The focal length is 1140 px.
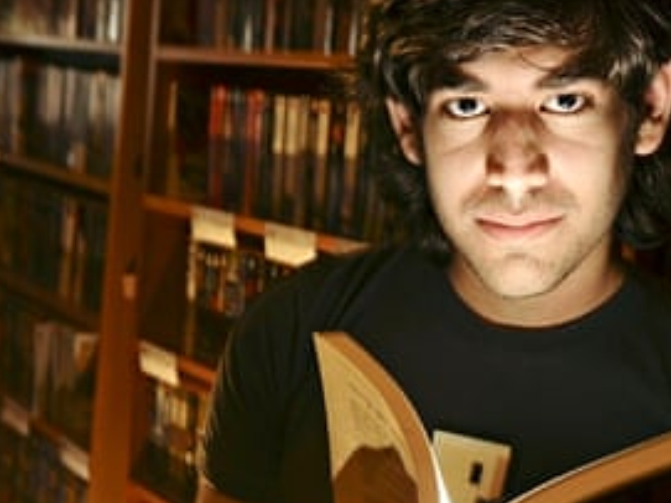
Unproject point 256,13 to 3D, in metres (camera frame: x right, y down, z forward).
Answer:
(-0.12, -0.38, 1.89)

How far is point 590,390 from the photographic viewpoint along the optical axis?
945 mm

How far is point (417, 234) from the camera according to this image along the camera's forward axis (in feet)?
3.49

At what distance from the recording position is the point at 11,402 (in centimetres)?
277

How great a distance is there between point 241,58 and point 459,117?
970 mm

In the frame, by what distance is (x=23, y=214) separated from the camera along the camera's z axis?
2.80m

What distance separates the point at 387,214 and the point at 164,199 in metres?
0.64

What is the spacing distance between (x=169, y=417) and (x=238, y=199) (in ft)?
1.47

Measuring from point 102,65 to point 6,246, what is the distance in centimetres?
49

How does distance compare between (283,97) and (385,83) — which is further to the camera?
(283,97)

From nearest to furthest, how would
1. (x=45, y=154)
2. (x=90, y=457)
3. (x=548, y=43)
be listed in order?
1. (x=548, y=43)
2. (x=90, y=457)
3. (x=45, y=154)

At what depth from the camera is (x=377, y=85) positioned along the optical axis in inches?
41.3

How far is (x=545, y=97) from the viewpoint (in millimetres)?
910

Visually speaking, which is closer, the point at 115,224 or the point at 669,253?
the point at 669,253

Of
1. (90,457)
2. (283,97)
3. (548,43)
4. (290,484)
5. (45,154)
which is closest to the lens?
(548,43)

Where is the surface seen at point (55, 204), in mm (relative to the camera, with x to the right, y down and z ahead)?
(-597, -97, 2627)

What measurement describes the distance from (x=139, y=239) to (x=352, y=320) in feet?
3.83

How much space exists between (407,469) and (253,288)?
1.18 m

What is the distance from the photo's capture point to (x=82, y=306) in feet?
8.31

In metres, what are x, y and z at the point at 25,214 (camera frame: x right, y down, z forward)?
(-0.70, -0.08, 2.78)

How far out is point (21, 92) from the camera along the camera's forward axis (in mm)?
2772

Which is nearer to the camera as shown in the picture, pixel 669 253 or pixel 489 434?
pixel 489 434

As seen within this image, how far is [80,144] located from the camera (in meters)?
2.51
